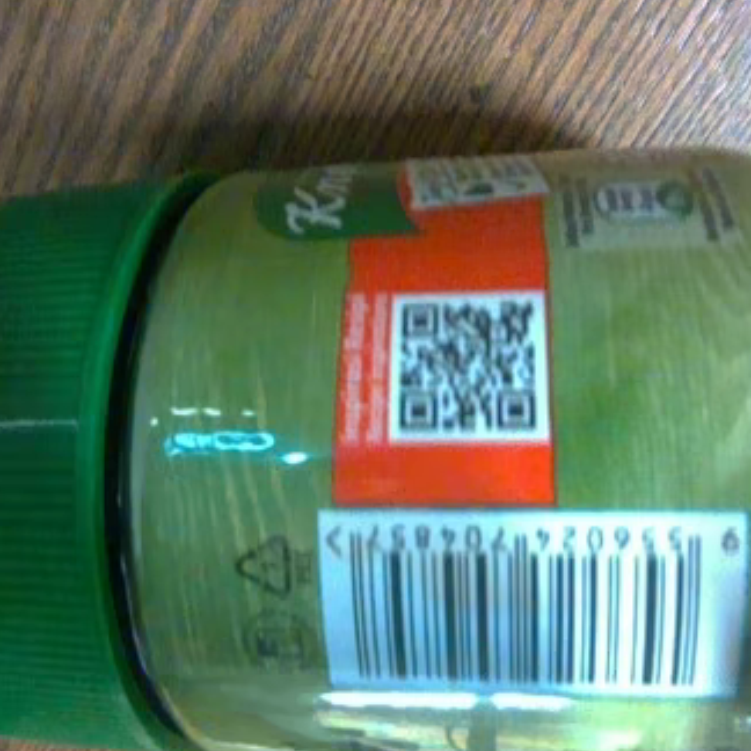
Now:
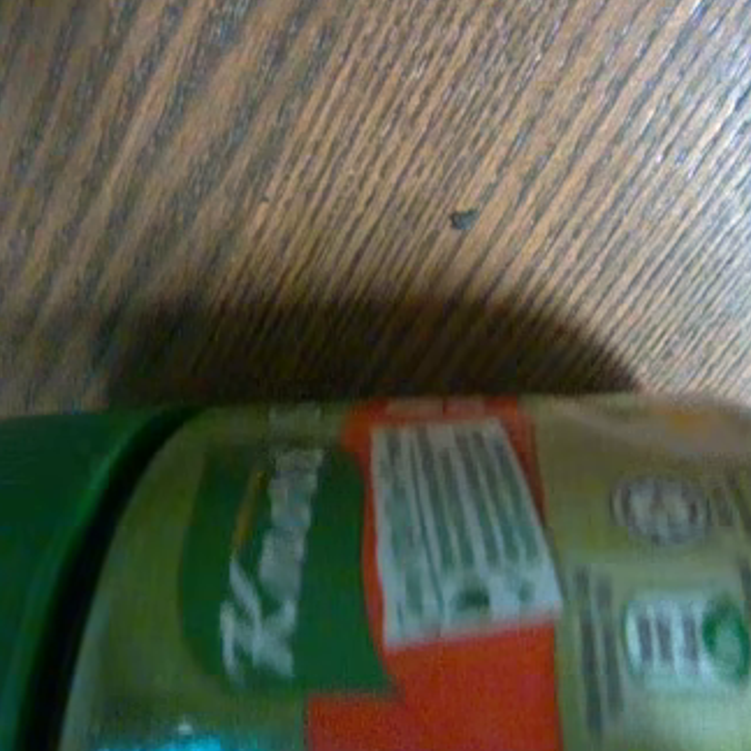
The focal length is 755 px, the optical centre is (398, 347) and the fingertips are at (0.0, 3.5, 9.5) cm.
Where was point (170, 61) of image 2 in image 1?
out of view
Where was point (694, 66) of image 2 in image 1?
out of view
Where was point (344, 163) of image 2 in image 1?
[377, 42]
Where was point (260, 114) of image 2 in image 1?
out of view
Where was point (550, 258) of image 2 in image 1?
[557, 125]
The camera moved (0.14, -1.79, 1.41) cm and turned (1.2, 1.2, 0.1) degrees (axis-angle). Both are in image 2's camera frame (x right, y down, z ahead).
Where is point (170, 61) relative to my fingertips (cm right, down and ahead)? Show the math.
In image 1: out of view, so can't triangulate
Depth ~ 8.8 cm
Right of the camera = (x - centre x) * depth / focal length = (170 - 398) * 8.8 / 755 = -2.7 cm
Down from the camera = (y - centre y) * depth / focal length = (61 - 347) * 8.8 / 755 = -3.3 cm
From the fingertips = (right, down, depth) - fingertips = (-2.7, -3.3, 8.8) - (0.0, 3.5, 9.5) = (-2.7, -6.8, -0.7) cm
Is that point where the fingertips would close? no
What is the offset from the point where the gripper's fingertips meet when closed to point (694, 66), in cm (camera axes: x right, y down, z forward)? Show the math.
In image 1: out of view, so can't triangulate
Depth ~ 8.4 cm
Right of the camera = (x - centre x) * depth / focal length = (694 - 398) * 8.4 / 755 = 3.3 cm
Down from the camera = (y - centre y) * depth / focal length = (66 - 347) * 8.4 / 755 = -3.1 cm
From the fingertips = (right, down, depth) - fingertips = (3.3, -3.1, 8.4) - (0.0, 3.5, 9.5) = (3.3, -6.6, -1.1) cm
Is that point where the fingertips would close? no
